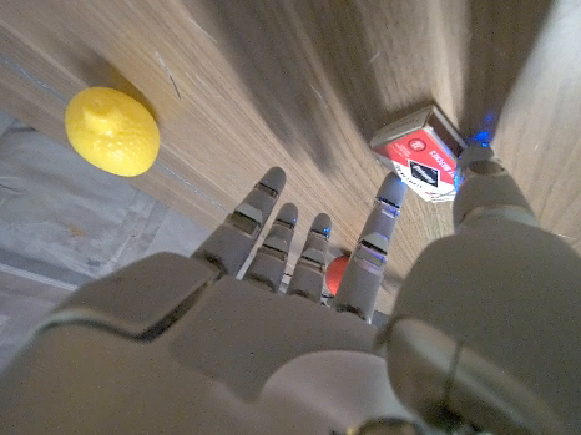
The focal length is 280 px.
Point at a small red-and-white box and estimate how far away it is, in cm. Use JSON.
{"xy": [418, 145], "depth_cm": 13.0}
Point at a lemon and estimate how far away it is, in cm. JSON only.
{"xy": [110, 125], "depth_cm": 19.3}
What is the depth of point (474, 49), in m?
0.097
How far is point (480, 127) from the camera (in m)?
0.124
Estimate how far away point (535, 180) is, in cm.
14.0
